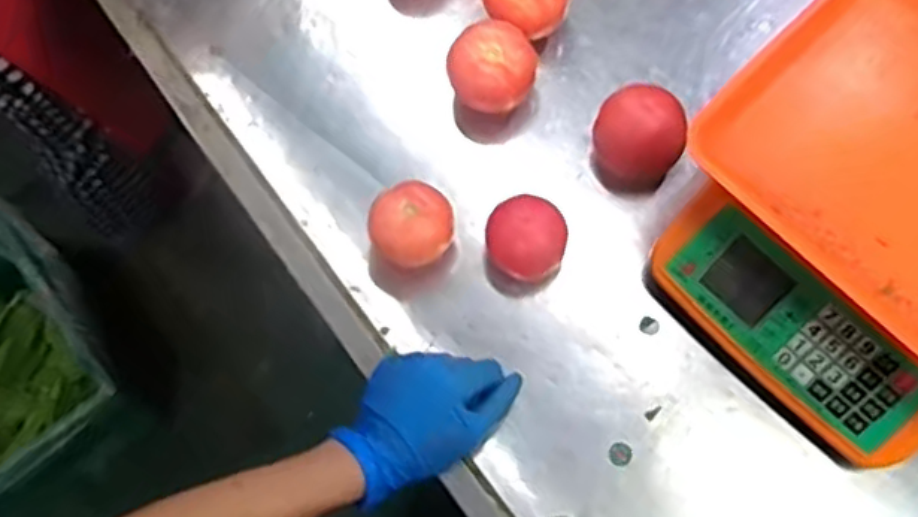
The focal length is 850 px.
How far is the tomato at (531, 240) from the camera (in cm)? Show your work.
Endpoints: (526, 194), (526, 286)
Physical span ≈ 7.1 cm
Apparent span = 286 - 194 = 92 px
Distance = focal length × physical span / apparent span = 850 × 7.1 / 92 = 65.6 cm
